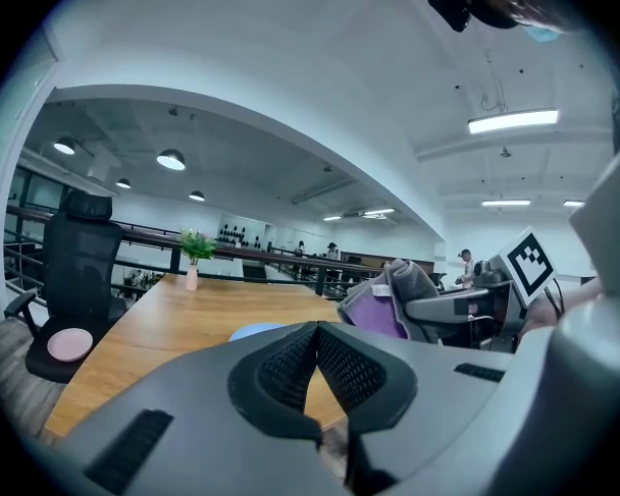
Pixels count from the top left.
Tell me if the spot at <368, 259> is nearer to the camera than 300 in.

yep

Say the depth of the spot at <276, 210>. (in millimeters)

Looks like 5345 mm.

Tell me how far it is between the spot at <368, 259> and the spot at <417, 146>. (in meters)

Roughly 3.546 m.

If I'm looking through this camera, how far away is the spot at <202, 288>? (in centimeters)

Its depth is about 73.1 cm.

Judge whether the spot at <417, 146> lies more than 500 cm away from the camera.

nope

